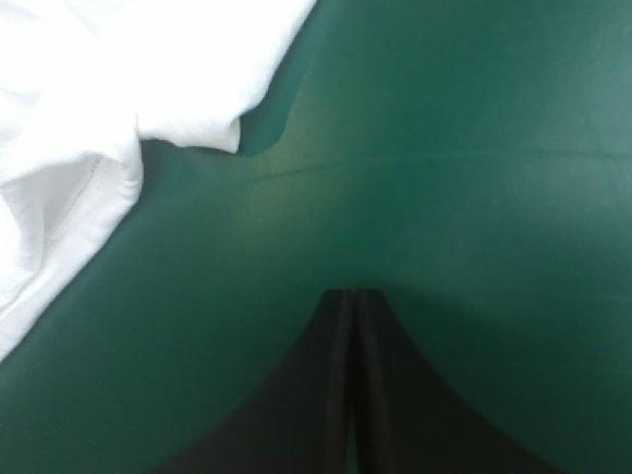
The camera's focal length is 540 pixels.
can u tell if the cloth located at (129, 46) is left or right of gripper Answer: Left
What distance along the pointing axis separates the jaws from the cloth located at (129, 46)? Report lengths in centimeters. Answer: 6 centimetres
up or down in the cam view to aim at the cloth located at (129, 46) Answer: Up
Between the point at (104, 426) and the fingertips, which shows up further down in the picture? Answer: The point at (104, 426)
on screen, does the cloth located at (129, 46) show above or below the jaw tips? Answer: Above
